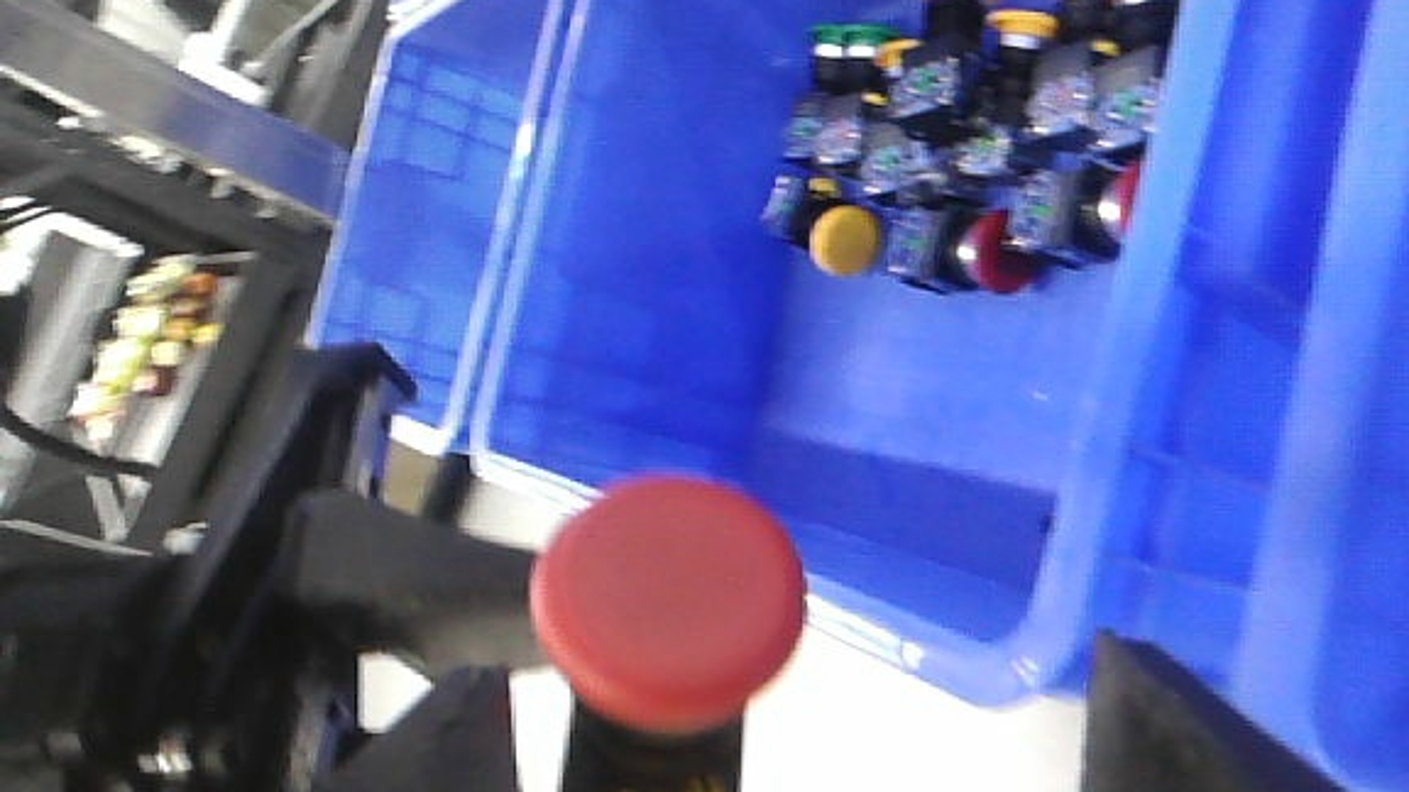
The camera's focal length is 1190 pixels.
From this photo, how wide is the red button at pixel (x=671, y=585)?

around 1.3 inches

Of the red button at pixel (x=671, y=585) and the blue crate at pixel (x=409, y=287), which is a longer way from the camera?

the blue crate

